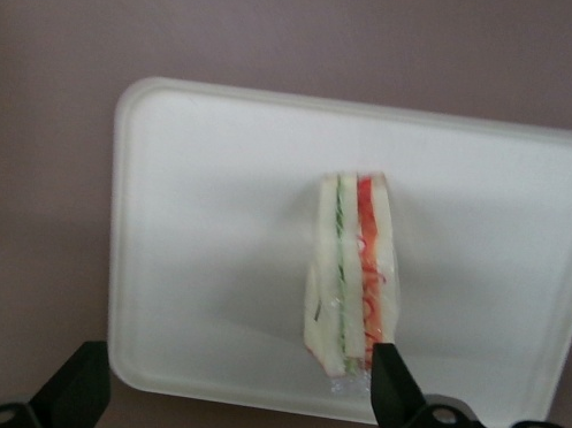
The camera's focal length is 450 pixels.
fingertips to the tray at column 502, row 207 under 540 millimeters?
yes
